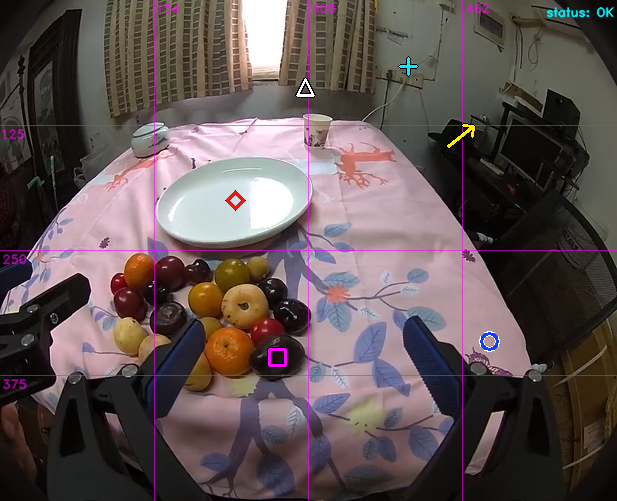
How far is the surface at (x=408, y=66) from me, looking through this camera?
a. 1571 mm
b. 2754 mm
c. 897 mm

c.

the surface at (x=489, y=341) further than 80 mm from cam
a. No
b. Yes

b.

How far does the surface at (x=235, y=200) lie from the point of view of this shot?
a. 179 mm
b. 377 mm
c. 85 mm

b.

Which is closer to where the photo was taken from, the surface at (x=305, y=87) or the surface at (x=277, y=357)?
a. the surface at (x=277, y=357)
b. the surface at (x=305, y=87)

a.

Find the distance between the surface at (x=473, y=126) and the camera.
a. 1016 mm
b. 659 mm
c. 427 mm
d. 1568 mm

a.

